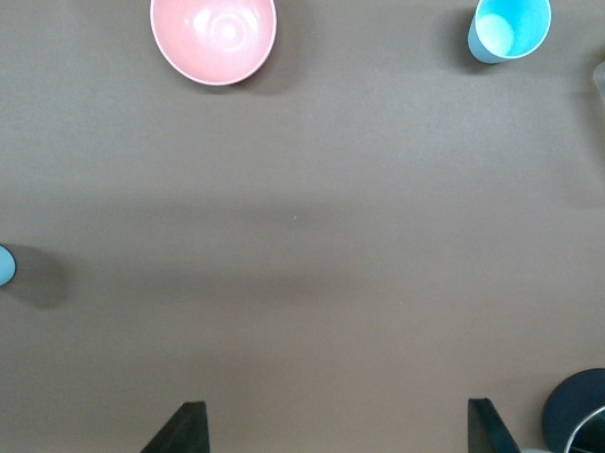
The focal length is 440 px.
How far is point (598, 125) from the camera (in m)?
0.54
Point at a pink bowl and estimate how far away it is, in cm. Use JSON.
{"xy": [212, 14], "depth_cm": 50.1}
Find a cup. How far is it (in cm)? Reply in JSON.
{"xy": [511, 20], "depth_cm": 49.8}
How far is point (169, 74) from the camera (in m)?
0.53
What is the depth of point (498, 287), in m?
0.58
